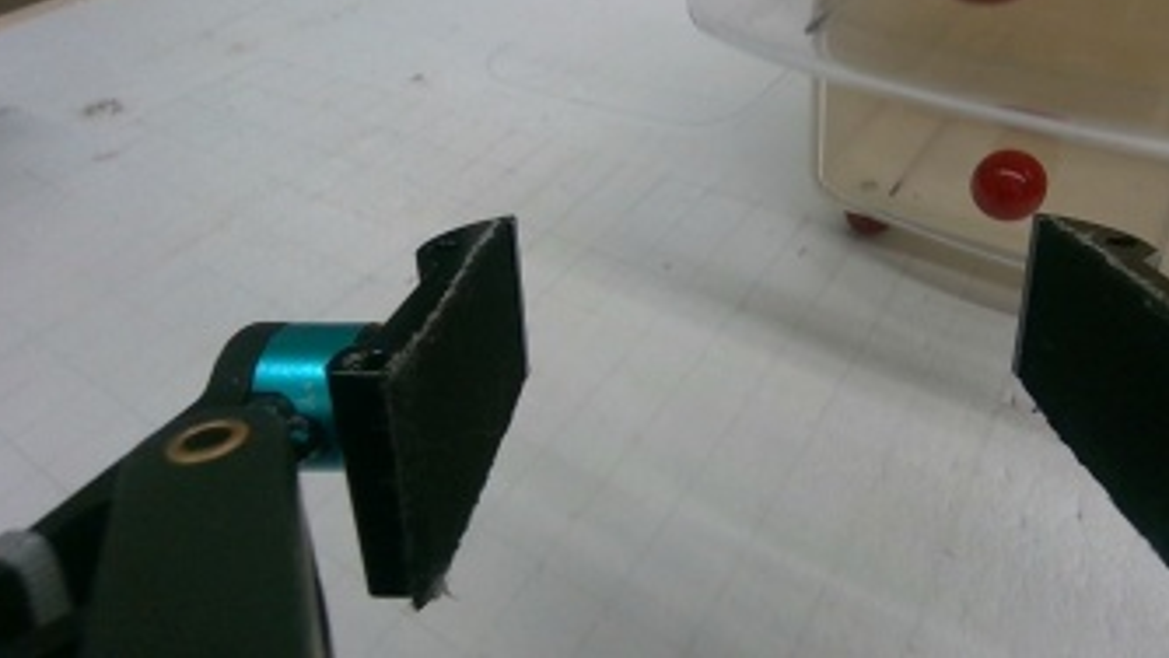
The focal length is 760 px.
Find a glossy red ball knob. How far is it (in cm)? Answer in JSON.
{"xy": [1009, 176], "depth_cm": 17.8}
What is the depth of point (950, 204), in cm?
21.6
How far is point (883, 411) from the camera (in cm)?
19.9
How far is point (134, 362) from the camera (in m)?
0.23
